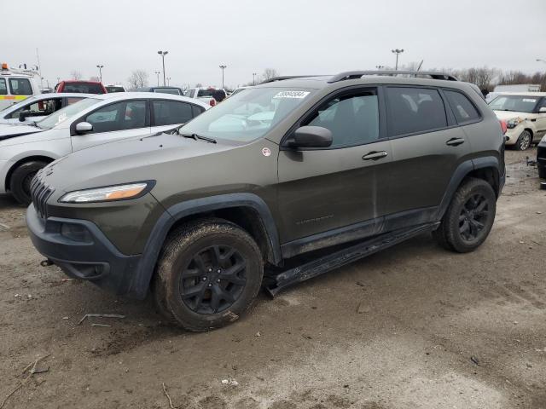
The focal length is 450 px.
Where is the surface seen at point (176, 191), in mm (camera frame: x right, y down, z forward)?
(-619, -85, 2852)

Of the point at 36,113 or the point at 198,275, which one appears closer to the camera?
the point at 198,275

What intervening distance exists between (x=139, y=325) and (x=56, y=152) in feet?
13.8

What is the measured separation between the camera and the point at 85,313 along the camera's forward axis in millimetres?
3434

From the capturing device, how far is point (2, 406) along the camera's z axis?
7.93 ft

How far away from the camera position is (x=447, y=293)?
3871 mm

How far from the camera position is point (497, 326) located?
3326mm

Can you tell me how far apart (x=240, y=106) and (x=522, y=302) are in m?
2.94

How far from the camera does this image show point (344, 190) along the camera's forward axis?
3564 millimetres

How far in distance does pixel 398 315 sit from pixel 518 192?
554 cm

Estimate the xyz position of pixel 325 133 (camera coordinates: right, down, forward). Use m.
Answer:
(0.37, -0.51, 3.18)

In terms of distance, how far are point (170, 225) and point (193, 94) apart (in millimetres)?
20466

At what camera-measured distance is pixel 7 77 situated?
13695 millimetres

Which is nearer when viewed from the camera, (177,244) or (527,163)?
(177,244)

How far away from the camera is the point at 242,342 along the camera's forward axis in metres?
3.07

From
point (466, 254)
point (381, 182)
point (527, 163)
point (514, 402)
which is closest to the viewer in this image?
point (514, 402)

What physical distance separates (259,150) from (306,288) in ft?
4.54

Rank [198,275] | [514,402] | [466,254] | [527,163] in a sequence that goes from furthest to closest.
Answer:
1. [527,163]
2. [466,254]
3. [198,275]
4. [514,402]

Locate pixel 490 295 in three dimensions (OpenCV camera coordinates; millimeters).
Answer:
(1880, 784, 3846)

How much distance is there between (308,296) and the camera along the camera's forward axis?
12.3 feet

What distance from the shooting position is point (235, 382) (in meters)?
2.65

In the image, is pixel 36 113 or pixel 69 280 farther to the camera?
pixel 36 113

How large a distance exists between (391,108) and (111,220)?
254 cm
